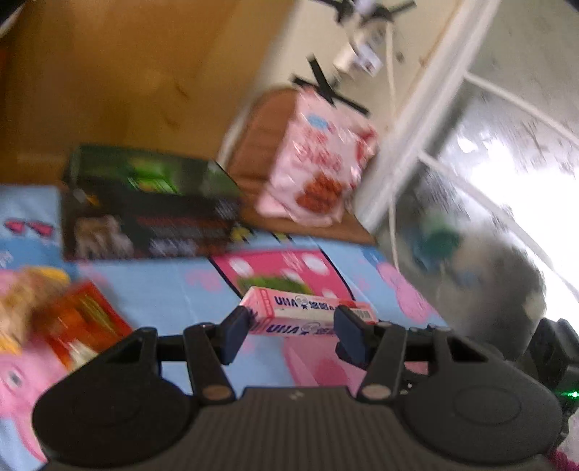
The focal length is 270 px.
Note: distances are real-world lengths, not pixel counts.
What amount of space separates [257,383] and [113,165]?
0.279 metres

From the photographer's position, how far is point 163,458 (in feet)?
0.118

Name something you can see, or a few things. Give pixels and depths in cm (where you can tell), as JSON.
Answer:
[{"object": "small green packet", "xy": [275, 282]}, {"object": "glass door", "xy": [506, 180]}, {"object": "box", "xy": [307, 312], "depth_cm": 15.0}]

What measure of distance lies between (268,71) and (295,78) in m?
0.058

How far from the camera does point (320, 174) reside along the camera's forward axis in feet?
1.466

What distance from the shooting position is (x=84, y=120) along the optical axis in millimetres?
263

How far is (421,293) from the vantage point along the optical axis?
627 millimetres

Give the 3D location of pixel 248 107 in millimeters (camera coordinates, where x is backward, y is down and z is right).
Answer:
(-408, -239, -81)

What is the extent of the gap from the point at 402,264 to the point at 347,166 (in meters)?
0.333

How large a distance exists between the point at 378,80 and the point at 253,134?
1.047 feet

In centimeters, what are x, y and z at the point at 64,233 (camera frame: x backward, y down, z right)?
(-17.7, -1.4, -21.0)

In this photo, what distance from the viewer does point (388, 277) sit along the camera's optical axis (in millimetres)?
483

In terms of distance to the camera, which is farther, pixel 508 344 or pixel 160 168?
pixel 508 344

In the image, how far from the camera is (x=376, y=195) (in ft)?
2.285

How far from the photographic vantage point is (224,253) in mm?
315

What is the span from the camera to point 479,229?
0.514m

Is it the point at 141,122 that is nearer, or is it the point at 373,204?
the point at 141,122
